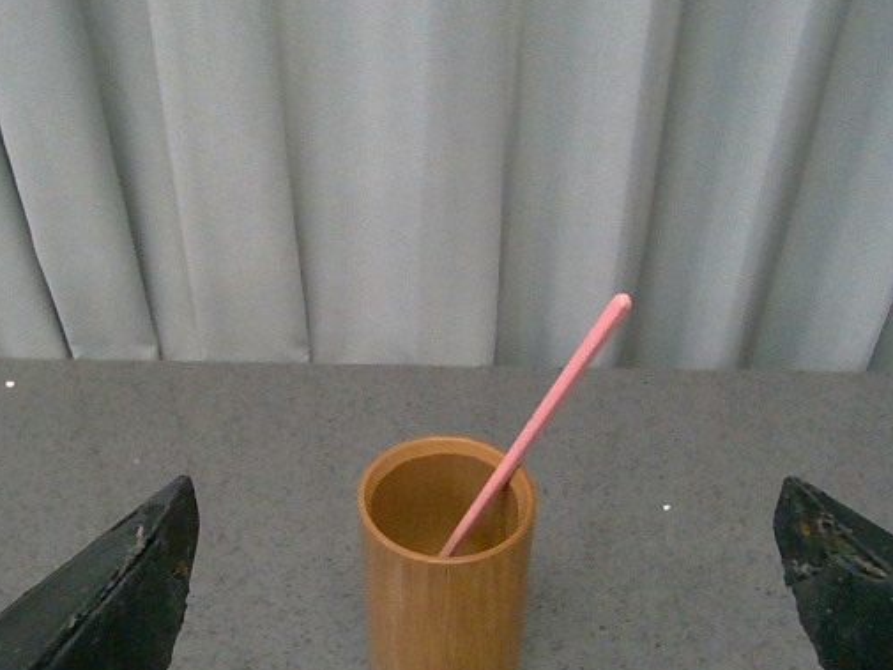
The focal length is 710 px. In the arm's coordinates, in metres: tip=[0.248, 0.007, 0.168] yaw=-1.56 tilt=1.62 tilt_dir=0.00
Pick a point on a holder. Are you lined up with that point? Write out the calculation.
Holder: pixel (446, 612)
Spot straight below the gripper: below the image
Offset right in the image ≈ 0.001 m
Offset up in the image ≈ 0.135 m
Image right, in the arm's axes = (cos(yaw), sin(yaw)) = (cos(-1.56), sin(-1.56)) = (0.011, -1.000)
Image up, in the arm's axes = (-sin(yaw), cos(yaw)) = (1.000, 0.011)
Move = offset right × image right + offset up × image up = 0.001 × (0.011, -1.000) + 0.135 × (1.000, 0.011) = (0.135, 0.000) m
Goal = tip + move = (0.248, 0.007) + (0.135, 0.000) = (0.383, 0.007) m
Distance to move = √(0.135² + 0.000²) = 0.135 m
Lined up (within 0.02 m)? 0.135 ≥ 0.02, so no
